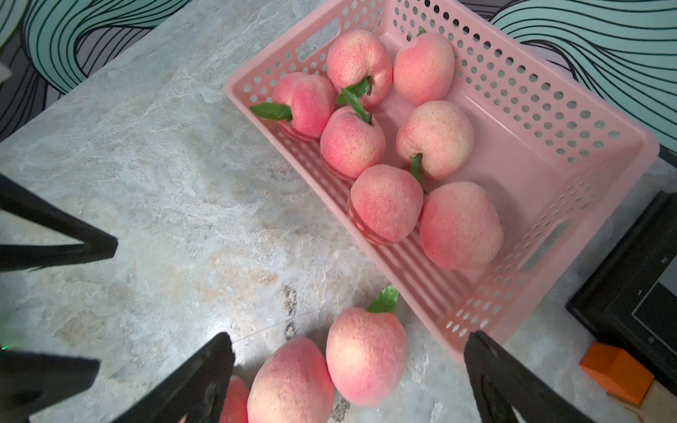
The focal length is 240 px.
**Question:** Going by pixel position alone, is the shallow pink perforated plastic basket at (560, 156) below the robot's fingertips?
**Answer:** No.

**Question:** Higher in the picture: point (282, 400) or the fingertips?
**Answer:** The fingertips.

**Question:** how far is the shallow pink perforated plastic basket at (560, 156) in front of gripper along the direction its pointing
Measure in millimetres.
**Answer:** 211 millimetres.

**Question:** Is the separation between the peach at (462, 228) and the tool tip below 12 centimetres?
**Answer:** No.

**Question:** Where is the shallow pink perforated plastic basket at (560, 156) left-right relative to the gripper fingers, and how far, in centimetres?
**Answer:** Right: 25.0 centimetres.

